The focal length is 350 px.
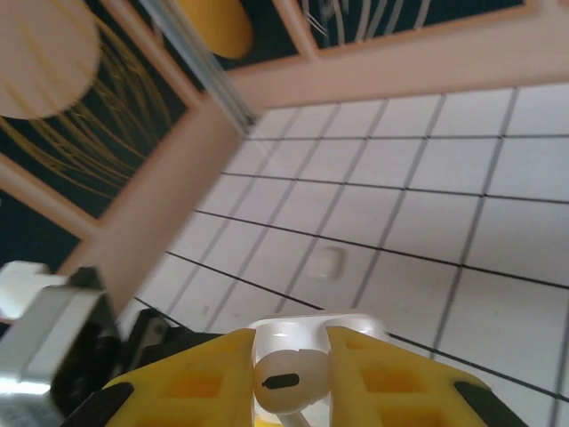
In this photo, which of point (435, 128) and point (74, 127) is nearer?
point (435, 128)

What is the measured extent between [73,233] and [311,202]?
42.8cm

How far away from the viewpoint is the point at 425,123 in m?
0.55

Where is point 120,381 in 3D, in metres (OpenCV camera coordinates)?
(-0.030, 0.030, 0.065)

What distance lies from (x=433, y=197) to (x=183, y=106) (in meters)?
0.56

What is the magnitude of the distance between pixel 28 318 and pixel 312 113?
67.1 centimetres

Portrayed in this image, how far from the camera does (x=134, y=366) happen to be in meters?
0.17

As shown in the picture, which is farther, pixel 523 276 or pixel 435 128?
pixel 435 128

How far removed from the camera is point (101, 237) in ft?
2.17

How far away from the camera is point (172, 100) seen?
0.74 m

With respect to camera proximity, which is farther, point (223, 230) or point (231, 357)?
point (223, 230)

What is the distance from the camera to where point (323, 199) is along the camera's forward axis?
559mm

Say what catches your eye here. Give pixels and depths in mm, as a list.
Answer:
- white earbud (286, 384): 86 mm

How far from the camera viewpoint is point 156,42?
699 mm

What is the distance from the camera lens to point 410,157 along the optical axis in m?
0.52

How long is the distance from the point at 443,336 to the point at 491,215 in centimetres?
15.5

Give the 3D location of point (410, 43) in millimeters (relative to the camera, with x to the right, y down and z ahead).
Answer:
(193, -266, 533)

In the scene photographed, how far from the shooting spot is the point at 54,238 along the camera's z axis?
0.60 metres
